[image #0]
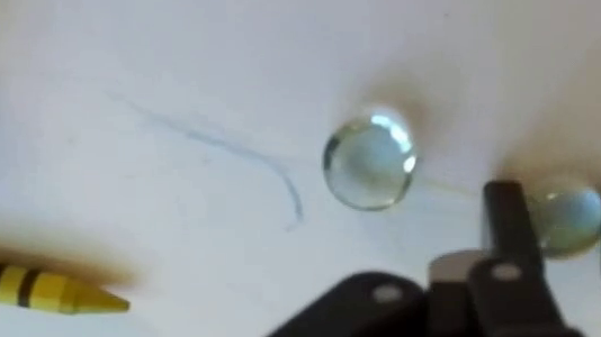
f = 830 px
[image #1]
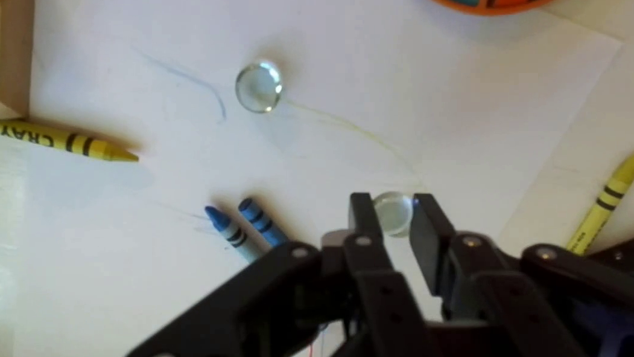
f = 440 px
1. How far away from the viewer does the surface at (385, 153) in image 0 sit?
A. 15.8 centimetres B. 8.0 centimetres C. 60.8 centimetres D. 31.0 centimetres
A.
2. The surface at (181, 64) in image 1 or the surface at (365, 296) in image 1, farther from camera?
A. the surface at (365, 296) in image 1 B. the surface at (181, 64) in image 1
B.
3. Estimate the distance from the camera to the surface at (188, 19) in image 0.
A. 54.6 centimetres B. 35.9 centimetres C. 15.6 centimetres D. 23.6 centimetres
C.
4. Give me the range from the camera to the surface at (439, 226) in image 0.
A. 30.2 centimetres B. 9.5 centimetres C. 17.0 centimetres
C.
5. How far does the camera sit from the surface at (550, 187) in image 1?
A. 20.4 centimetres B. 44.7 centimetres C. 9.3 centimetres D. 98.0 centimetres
A.
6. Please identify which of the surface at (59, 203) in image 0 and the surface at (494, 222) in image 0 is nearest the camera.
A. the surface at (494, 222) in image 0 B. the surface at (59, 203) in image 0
A.
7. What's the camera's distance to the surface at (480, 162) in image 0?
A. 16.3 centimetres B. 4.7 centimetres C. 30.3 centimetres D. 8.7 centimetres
A.
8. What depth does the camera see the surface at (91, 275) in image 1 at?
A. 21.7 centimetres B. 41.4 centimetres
A.
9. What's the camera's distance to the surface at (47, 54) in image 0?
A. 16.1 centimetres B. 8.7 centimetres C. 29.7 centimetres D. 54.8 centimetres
A.
